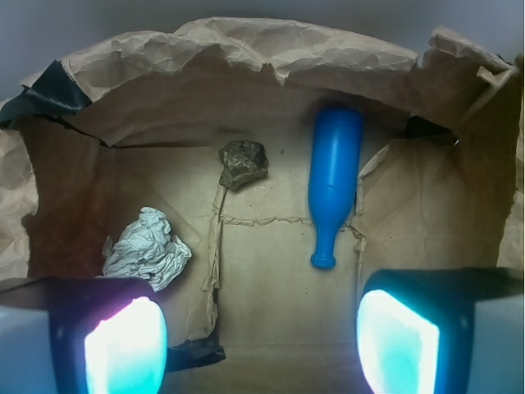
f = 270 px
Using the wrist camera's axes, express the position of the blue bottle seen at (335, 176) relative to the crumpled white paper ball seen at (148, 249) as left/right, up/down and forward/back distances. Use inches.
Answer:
Right 4.8 inches, then up 1.9 inches, then forward 0.4 inches.
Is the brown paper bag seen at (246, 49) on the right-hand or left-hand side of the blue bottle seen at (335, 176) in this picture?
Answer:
Left.
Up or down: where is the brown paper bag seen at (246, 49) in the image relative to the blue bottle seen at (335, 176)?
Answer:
Up.
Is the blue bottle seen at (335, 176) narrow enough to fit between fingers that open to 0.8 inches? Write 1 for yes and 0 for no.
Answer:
0
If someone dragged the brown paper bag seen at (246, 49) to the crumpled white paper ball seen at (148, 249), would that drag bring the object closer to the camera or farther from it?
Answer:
Farther.
